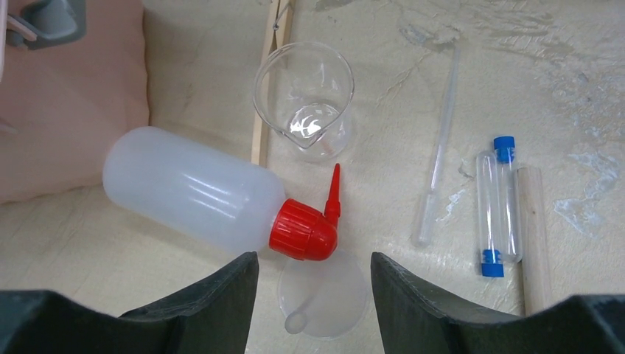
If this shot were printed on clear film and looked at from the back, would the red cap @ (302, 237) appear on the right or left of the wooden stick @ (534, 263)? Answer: right
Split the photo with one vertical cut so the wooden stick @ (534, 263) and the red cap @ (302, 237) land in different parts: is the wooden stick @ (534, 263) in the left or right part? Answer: right
